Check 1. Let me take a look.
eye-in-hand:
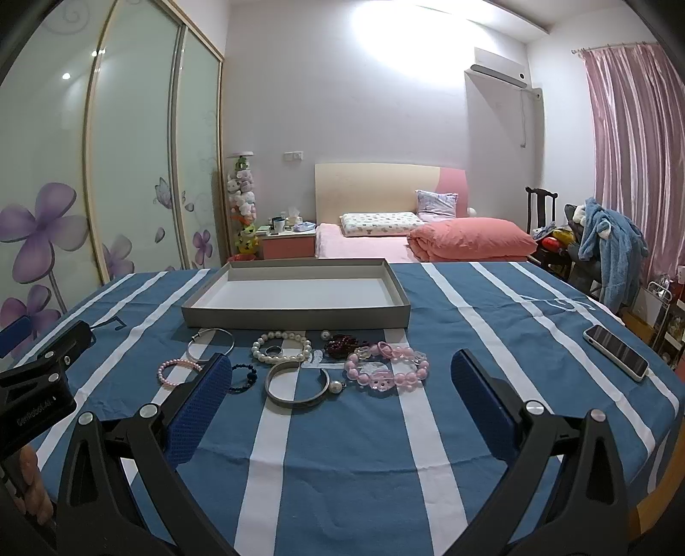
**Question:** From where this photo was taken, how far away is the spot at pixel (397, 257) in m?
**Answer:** Relative to the camera, the spot at pixel (397, 257) sits at a depth of 1.58 meters.

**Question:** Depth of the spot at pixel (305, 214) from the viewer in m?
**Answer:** The camera depth at the spot at pixel (305, 214) is 2.39 meters.

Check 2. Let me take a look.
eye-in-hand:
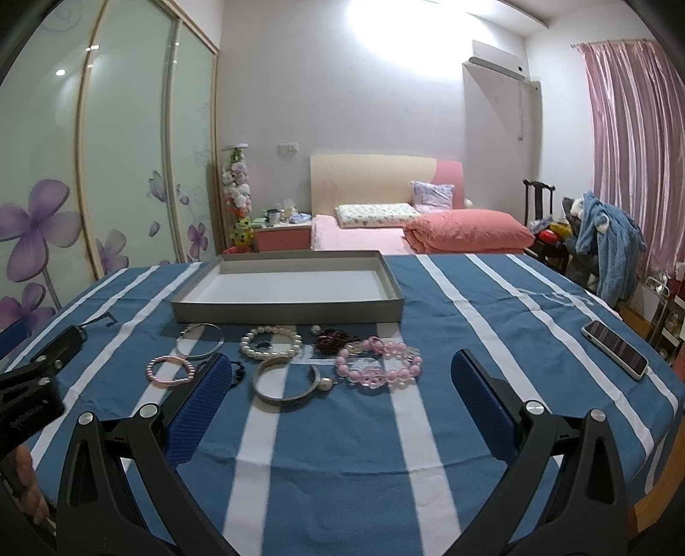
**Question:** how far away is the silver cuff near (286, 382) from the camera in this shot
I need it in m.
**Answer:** The camera depth at the silver cuff near (286, 382) is 0.25 meters.

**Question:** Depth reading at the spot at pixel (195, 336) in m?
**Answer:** The camera depth at the spot at pixel (195, 336) is 0.31 meters.

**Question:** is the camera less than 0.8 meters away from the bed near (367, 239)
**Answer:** no

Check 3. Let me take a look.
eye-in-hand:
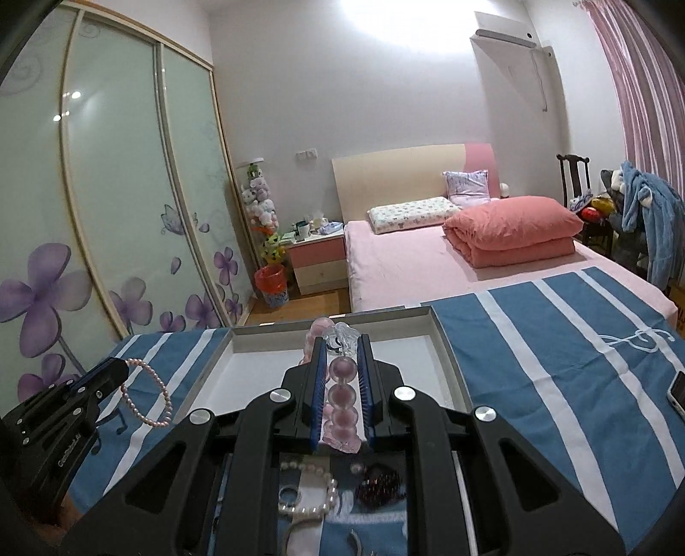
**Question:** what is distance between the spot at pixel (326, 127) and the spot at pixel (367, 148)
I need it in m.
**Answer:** The straight-line distance between the spot at pixel (326, 127) and the spot at pixel (367, 148) is 0.39 meters.

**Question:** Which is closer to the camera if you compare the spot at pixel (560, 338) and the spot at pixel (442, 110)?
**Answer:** For the spot at pixel (560, 338) versus the spot at pixel (442, 110), closer to the camera is the spot at pixel (560, 338).

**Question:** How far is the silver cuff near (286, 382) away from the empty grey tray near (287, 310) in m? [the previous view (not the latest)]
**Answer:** The empty grey tray near (287, 310) lies at a distance from the silver cuff near (286, 382) of about 0.10 meters.

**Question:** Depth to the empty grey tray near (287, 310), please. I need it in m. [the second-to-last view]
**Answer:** Measured from the camera, the empty grey tray near (287, 310) is 0.32 meters away.

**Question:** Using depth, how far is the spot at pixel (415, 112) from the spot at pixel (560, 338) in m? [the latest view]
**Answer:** A string stretched from the spot at pixel (415, 112) to the spot at pixel (560, 338) would measure 2.23 meters.

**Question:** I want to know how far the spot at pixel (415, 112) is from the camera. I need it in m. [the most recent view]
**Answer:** The distance between the lens and the spot at pixel (415, 112) is 1.88 meters.

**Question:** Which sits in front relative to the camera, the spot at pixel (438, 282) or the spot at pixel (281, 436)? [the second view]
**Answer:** Comparing the spot at pixel (438, 282) and the spot at pixel (281, 436), the smaller distance from the camera belongs to the spot at pixel (281, 436).

